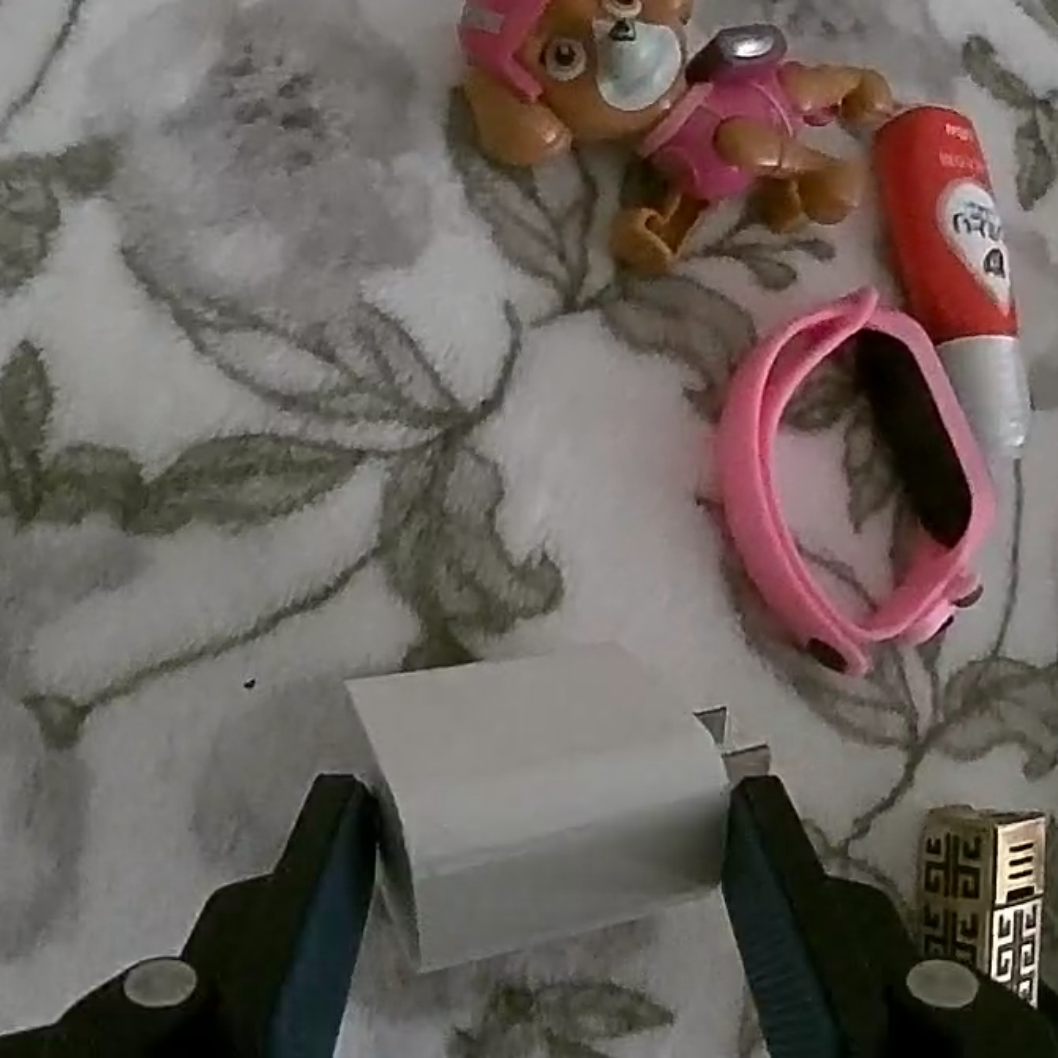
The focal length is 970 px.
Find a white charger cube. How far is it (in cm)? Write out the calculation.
Location: (556, 798)
Endpoints: (385, 826), (724, 761)
Apparent size = sqrt((724 - 385)^2 + (826 - 761)^2) = 345 px
Actual size: about 4.1 cm
Distance from the camera = focal length * actual size / apparent size = 970 * 4.1 / 345 = 11.5 cm
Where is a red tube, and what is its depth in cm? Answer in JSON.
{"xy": [934, 171], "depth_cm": 17.5}
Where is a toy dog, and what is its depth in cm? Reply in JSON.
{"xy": [574, 29], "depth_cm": 14.5}
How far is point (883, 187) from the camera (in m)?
0.183
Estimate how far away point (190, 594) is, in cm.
14.4
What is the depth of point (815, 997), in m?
0.078
